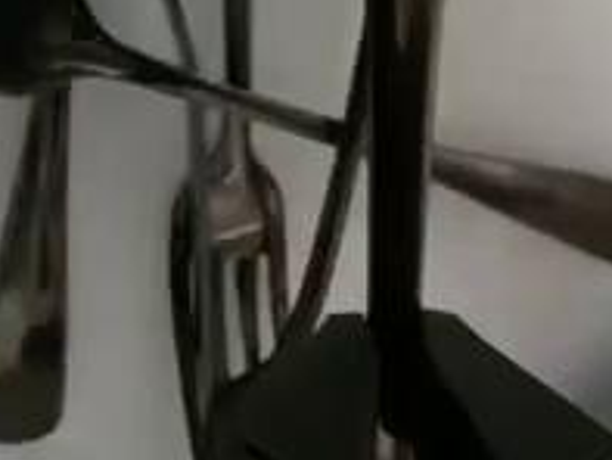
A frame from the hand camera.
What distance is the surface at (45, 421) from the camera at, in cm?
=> About 20.2cm from the camera.
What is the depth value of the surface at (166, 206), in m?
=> 0.199m or so.
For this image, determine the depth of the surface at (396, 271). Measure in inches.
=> The surface at (396, 271) sits about 4.2in away.
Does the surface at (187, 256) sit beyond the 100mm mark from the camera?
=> yes
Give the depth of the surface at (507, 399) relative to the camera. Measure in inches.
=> Depth: 3.3in.
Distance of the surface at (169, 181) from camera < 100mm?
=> no
